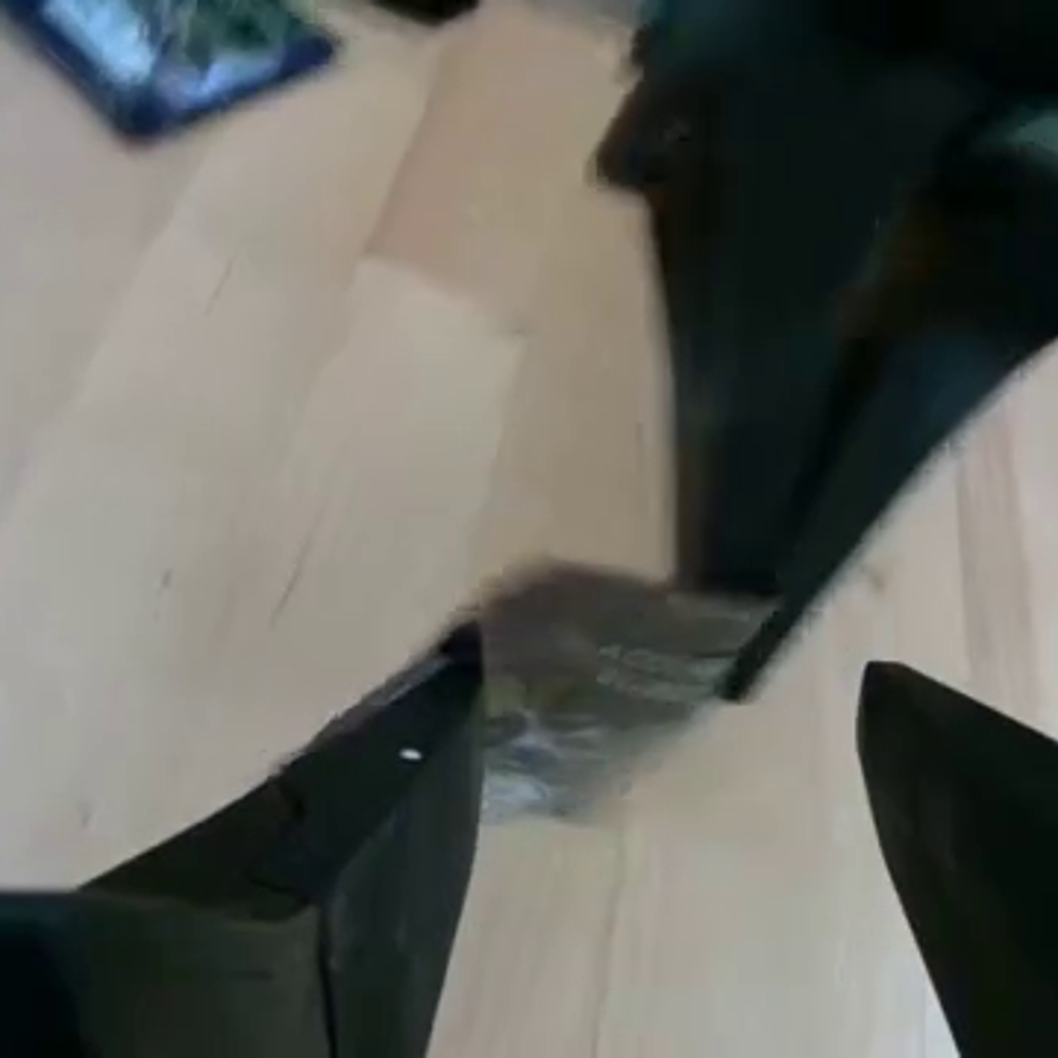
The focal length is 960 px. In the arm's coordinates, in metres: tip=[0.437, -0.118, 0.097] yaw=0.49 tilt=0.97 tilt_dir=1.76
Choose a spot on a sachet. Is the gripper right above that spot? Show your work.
Sachet: pixel (595, 692)
Spot straight below the gripper: (575, 758)
Offset right in the picture: about -0.001 m
Offset up in the picture: about 0.007 m
Picture right, in the arm's axes = (cos(yaw), sin(yaw)) = (cos(0.49), sin(0.49)) = (0.882, 0.471)
Picture up, in the arm's axes = (-sin(yaw), cos(yaw)) = (-0.471, 0.882)
Move = offset right * picture right + offset up * picture up = -0.001 * (0.882, 0.471) + 0.007 * (-0.471, 0.882) = (-0.004, 0.006) m
New position = tip + move = (0.437, -0.118) + (-0.004, 0.006) = (0.433, -0.112) m
Distance to move = sqrt((-0.004)^2 + 0.006^2) = 0.007 m
Lined up (within 0.02 m)? 0.007 < 0.02, so yes
